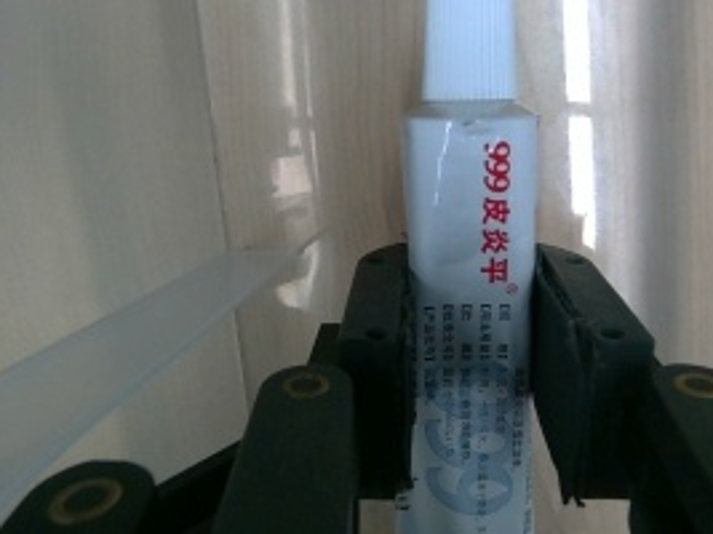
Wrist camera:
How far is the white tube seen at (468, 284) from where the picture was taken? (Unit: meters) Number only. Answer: 0.08
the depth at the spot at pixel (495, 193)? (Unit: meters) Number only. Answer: 0.08
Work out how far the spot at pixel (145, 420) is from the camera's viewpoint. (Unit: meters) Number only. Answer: 0.14
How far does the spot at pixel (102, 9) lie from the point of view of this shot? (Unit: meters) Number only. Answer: 0.12
